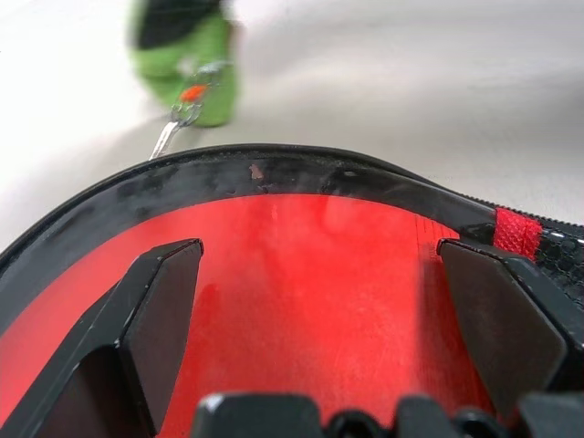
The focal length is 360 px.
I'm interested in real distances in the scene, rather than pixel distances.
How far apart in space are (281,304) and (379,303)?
2.9cm

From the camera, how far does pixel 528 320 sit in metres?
0.066

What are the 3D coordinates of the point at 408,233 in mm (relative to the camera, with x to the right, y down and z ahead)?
(39, 4, 118)

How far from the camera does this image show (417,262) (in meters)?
0.111

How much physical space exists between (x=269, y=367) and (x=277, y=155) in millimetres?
80

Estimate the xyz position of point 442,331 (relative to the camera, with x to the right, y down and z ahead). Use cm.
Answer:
(4.1, 3.0, 9.7)

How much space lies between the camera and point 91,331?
6.0 centimetres

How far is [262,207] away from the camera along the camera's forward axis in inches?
5.35

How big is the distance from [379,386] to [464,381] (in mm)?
21

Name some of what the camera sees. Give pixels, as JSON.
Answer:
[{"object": "green tag", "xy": [187, 65]}]

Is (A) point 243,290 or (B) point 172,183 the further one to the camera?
(B) point 172,183

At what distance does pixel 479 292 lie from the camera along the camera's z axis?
8.4 centimetres

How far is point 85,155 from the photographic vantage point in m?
0.203

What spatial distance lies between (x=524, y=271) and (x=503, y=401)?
0.027 m

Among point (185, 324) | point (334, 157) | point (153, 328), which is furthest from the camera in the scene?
point (334, 157)

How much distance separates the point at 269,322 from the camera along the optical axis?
106 mm

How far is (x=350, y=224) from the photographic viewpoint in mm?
126

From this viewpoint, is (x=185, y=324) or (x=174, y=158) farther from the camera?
(x=174, y=158)
